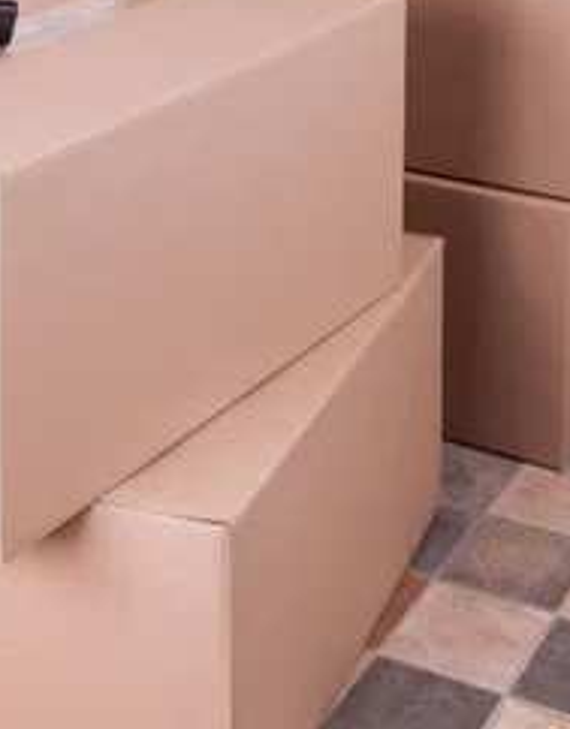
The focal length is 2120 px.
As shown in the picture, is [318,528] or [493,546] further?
[493,546]

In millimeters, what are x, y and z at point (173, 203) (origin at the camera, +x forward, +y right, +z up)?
(1962, -103, 150)

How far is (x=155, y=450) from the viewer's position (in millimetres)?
2043

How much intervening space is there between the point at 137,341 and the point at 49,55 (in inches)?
12.2

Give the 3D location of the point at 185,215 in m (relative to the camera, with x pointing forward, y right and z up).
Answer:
(1.99, -0.09, 0.14)

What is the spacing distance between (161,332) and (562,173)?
0.94m

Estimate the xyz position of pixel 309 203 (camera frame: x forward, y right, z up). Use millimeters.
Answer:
(2186, 25, 166)

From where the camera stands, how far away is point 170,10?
220cm

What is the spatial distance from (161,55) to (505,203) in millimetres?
889

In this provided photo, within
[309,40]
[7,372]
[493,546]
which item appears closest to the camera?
[7,372]

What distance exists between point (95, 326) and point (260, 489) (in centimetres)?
25

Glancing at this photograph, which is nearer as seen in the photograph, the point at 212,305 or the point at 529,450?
the point at 212,305

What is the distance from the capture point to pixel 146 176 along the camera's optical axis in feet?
6.26

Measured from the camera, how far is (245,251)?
2096mm

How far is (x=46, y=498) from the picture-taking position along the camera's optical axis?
1897 millimetres

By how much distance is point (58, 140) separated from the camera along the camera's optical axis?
5.91 ft

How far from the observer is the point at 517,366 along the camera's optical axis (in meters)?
2.92

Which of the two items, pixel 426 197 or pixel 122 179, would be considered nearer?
pixel 122 179

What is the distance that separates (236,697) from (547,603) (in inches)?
27.1

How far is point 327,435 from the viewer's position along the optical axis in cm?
221

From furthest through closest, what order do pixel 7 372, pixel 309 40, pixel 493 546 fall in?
1. pixel 493 546
2. pixel 309 40
3. pixel 7 372

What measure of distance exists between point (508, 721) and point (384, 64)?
730 mm

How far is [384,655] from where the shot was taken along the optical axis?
2480 mm
